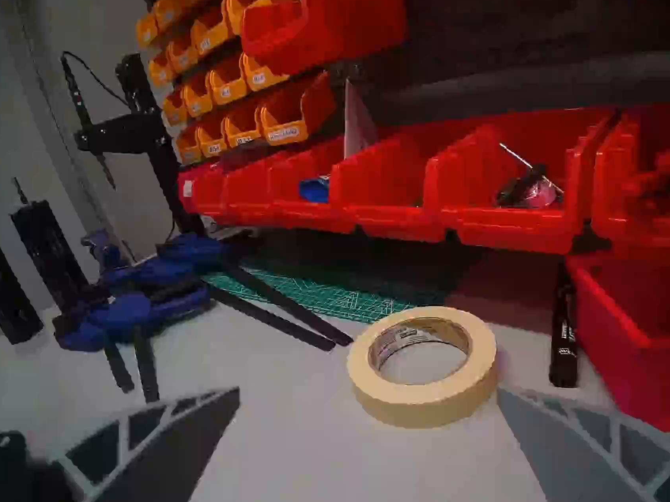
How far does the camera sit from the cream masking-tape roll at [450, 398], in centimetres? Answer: 24.8 cm
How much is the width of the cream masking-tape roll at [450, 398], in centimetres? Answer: 10.9 cm
